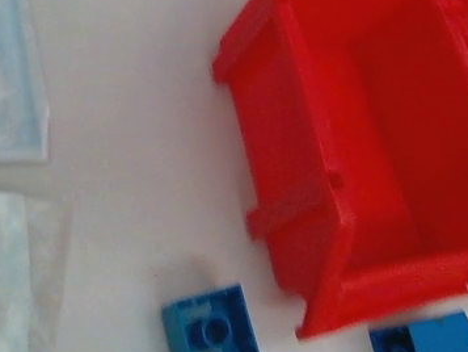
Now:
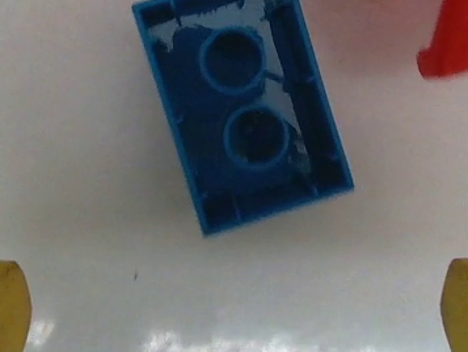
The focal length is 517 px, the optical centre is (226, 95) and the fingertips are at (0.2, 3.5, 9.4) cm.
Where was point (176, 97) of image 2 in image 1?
[191, 350]
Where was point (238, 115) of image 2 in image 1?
out of view
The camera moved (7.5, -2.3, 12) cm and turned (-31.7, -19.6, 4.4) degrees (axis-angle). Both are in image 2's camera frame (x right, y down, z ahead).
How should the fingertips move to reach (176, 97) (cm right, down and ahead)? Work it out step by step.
Same point in image 1: (191, 350)
Lens distortion: small
Without the rotation = (191, 350) rotated by (31.7, 19.6, -4.4) degrees = (378, 42)
Parallax in x = 378 − 176 = 202 px
Pixels from centre = 378 − 226 = 152 px
Depth = (focal length × move right − pixels from centre × move ahead) ÷ parallax = (517 × 7.5 − 152 × 12) ÷ 202 = (3877.5 − 1824) ÷ 202 = 2053.5 ÷ 202 = 10.2 cm
Right of the camera = (x − centre x) × depth ÷ focal length = (176 − 226) × 10.2 ÷ 517 = -1.0 cm
Down from the camera = (y − centre y) × depth ÷ focal length = (97 − 95) × 10.2 ÷ 517 = 0.0 cm
From the fingertips = (right, down, depth) − fingertips = (-1.0, 0.0, 10.2) − (0.2, 3.5, 9.4) = (-1.2, -3.5, 0.8) cm
If I closed now, would that point be between the fingertips? no
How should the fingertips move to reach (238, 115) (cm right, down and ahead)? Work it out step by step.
Same point in image 1: out of view, so can't triangulate
Depth ≈ 10.6 cm
Right of the camera = (x − centre x) × depth ÷ focal length = (238 − 226) × 10.6 ÷ 517 = 0.2 cm
Down from the camera = (y − centre y) × depth ÷ focal length = (115 − 95) × 10.6 ÷ 517 = 0.4 cm
From the fingertips = (right, down, depth) − fingertips = (0.2, 0.4, 10.6) − (0.2, 3.5, 9.4) = (0.0, -3.1, 1.2) cm
If I closed now, would that point be between the fingertips? no
